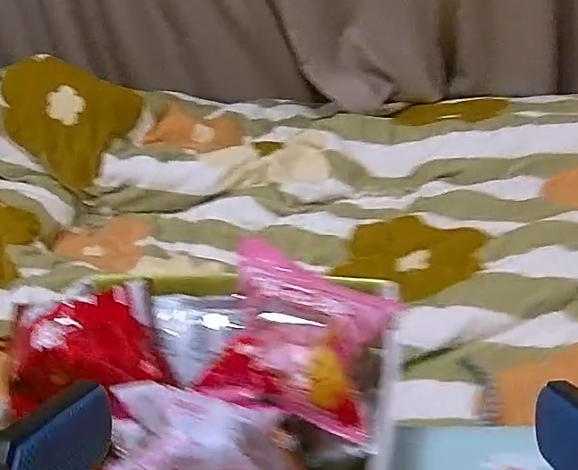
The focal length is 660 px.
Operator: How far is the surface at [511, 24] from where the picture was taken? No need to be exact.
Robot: 1.4 m
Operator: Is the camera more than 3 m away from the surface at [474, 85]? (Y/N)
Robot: N
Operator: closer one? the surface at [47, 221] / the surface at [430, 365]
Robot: the surface at [430, 365]
